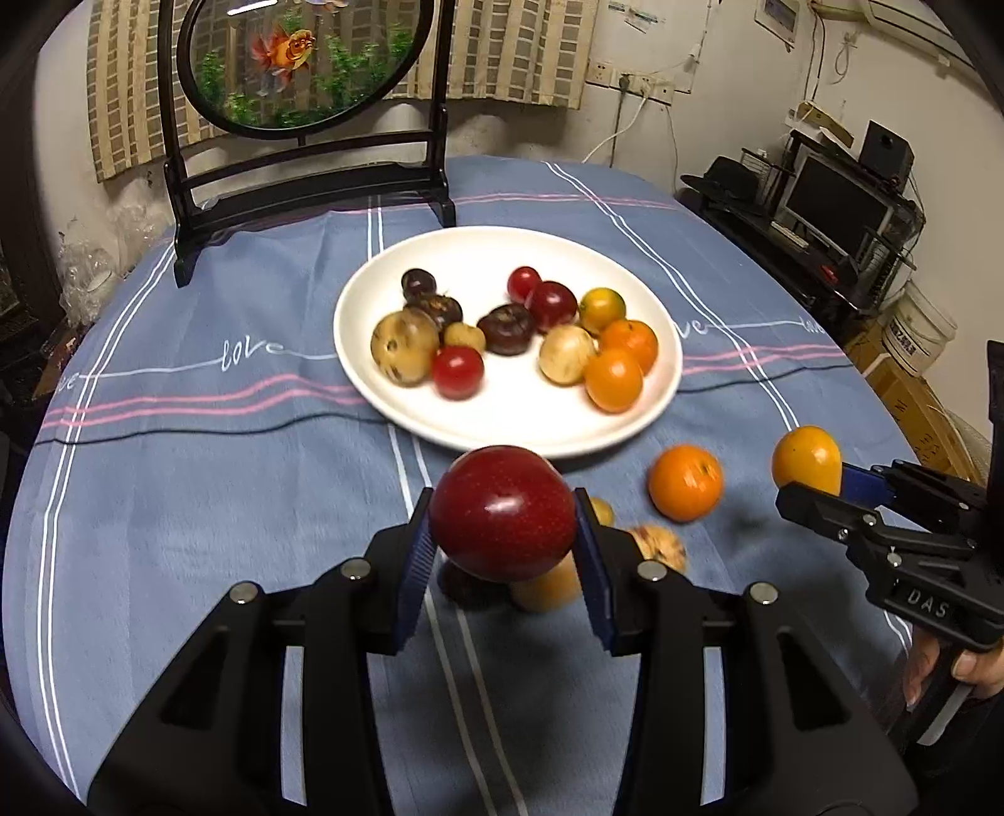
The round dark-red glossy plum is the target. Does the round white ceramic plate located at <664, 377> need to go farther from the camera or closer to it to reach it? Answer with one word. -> closer
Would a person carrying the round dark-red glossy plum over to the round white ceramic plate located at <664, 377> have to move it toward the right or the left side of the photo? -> right
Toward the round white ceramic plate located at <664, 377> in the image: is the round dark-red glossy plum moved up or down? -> up
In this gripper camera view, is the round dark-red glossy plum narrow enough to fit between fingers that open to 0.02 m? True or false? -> false
